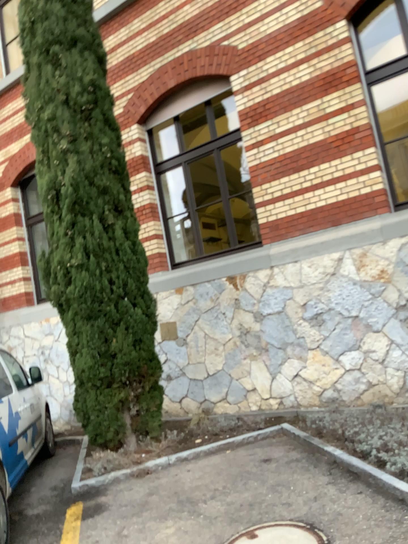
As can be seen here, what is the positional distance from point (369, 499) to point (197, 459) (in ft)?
6.70

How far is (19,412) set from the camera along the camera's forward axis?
4.60 metres

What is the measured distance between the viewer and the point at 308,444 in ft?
14.3

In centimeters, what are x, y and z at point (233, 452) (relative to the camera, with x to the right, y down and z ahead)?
(32, 194, 464)

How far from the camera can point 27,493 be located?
4438 millimetres

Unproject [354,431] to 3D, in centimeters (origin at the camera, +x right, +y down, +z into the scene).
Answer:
(128, 139, 376)

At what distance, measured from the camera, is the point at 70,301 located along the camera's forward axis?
16.2ft

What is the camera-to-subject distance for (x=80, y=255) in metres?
4.98

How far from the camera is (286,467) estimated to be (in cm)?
394

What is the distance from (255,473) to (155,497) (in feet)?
2.94

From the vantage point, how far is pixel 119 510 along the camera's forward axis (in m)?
3.80

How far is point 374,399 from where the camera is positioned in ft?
14.6

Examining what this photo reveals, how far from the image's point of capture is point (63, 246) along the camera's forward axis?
16.3ft

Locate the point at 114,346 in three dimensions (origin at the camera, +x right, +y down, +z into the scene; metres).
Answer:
(-0.97, 0.88, 4.91)
